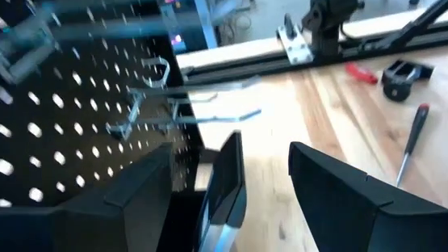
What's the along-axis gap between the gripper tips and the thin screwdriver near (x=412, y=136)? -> Along the tool axis, the thin screwdriver near (x=412, y=136) sits beyond the tool tip by 0.266 m.
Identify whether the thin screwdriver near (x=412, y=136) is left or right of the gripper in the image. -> In this image, the thin screwdriver near (x=412, y=136) sits on the gripper's right.
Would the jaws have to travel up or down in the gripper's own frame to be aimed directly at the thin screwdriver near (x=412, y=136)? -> In the tool frame, the vertical direction toward the thin screwdriver near (x=412, y=136) is down.
